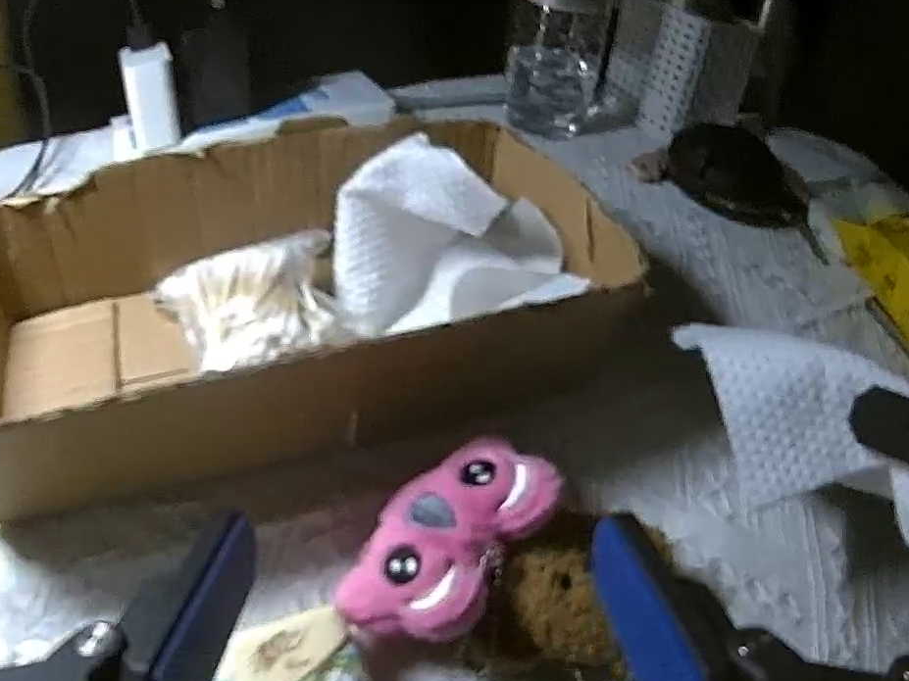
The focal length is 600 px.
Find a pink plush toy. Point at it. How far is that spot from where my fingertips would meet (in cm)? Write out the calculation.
Where the fingertips would meet: at (418, 525), depth ≈ 13.1 cm
Pink plush toy: at (426, 566), depth ≈ 16.0 cm
Ahead = object depth − fingertip depth = 16.0 − 13.1 = 2.9 cm
Right of the fingertips ≈ 0.2 cm
Down from the fingertips ≈ 2.0 cm
Distance = √(ahead² + right² + down²) = √(2.9² + 0.2² + 2.0²) = 3.5 cm
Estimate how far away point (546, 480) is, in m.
0.17
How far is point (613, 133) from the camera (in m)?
0.44
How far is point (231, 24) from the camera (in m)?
0.30
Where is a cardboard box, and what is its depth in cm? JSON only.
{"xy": [39, 310], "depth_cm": 24.6}
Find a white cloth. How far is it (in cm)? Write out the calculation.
Location: (431, 248)
Edge pixels: (333, 250), (535, 205)
Size in pixels = √((535 − 333)² + (250 − 205)²) = 207 px
Actual size ≈ 9.3 cm
Depth = focal length × actual size ÷ size in pixels = 600 × 9.3 ÷ 207 = 27.0 cm
